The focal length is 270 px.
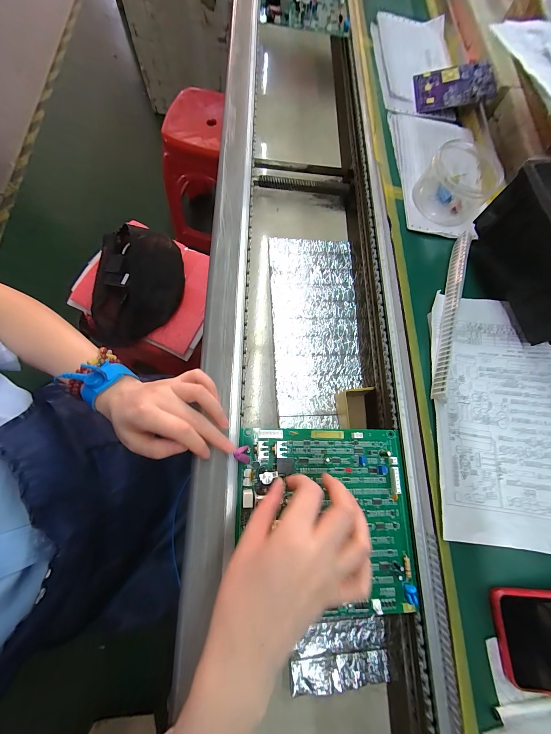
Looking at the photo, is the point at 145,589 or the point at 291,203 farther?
the point at 291,203

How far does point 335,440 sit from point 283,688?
1.033 feet

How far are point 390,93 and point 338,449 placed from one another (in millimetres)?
612

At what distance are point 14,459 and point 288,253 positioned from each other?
0.456m

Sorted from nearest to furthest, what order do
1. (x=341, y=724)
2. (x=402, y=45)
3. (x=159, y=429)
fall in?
(x=159, y=429), (x=341, y=724), (x=402, y=45)

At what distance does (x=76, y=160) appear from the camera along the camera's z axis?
1682 mm

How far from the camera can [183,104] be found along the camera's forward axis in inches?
32.37

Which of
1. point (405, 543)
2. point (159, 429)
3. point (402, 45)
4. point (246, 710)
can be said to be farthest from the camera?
point (402, 45)

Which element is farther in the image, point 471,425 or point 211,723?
point 471,425

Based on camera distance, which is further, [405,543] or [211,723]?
[405,543]

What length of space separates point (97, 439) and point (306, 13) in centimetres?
84.6

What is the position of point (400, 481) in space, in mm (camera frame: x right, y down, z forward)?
(142, 131, 303)

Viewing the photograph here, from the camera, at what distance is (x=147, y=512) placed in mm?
387

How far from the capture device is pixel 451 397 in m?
0.320

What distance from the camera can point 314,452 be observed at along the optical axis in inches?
11.91

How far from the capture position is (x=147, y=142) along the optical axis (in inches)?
62.92

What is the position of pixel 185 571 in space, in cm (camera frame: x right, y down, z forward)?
(-8.4, 19.2, 25.0)

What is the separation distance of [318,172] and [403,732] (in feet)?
2.830

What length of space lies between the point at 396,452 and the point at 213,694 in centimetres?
25.3

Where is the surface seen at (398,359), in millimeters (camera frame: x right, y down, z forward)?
(156, -9, 336)

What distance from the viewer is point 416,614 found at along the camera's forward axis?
270 millimetres

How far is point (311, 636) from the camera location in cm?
33.1

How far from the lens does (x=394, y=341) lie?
34.4 cm
